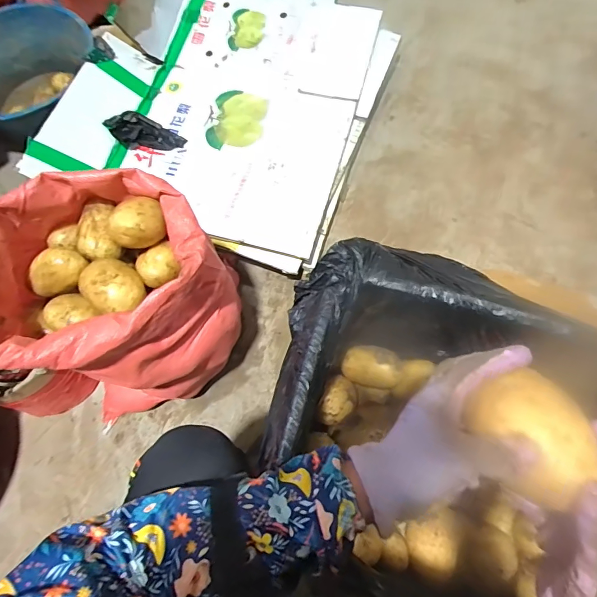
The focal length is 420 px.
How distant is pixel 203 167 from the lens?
36.67 inches

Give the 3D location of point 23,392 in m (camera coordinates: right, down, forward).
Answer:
(-0.477, 0.163, 0.722)

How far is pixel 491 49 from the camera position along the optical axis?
1.140 m

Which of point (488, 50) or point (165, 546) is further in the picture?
point (488, 50)

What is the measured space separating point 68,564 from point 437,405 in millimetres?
274

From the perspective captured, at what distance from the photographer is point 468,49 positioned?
3.786 ft

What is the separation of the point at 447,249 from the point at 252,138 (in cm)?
51.3

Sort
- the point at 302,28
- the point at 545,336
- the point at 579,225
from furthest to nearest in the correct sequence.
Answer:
the point at 302,28, the point at 579,225, the point at 545,336

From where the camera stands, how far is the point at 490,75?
110.9 cm

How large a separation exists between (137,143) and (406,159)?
0.632 metres

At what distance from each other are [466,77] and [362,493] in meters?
1.171

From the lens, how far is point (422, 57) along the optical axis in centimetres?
116.7

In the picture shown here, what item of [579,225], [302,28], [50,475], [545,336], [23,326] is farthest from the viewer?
[302,28]

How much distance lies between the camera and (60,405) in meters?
0.838

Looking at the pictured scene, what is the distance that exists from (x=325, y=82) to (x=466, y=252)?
1.749 ft

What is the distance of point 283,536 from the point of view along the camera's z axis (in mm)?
293

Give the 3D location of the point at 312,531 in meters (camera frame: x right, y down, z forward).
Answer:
(0.010, 0.163, 0.291)

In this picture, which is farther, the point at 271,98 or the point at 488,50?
the point at 488,50

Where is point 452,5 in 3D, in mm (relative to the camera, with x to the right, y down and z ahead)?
(448, -853, 1211)

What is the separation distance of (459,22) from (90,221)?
1194 mm

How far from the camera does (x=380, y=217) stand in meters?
0.971

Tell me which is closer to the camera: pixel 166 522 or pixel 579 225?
pixel 166 522

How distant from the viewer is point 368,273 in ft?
1.672
